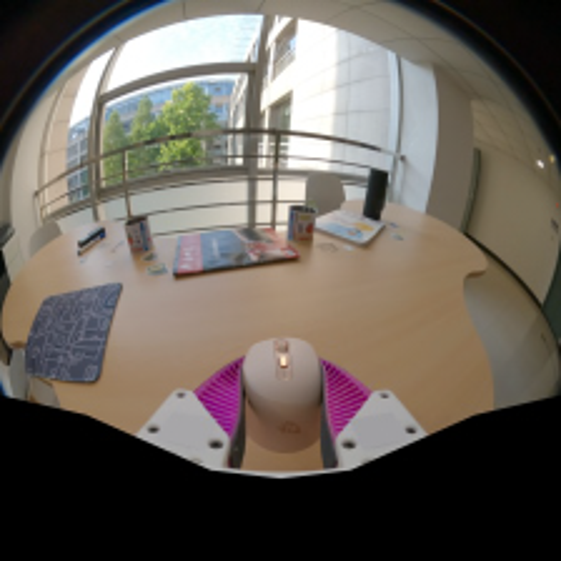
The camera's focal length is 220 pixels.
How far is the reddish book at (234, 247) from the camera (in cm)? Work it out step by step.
Real size ~ 26.6 cm
Endpoints: (176, 255), (283, 241)
Size in pixels = sqrt((283 - 176)**2 + (255 - 241)**2) = 108 px
Distance from the camera = focal length * real size / size in pixels = 220 * 26.6 / 108 = 54.2 cm
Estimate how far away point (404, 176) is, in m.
1.872
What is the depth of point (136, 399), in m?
0.194
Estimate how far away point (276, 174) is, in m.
1.696
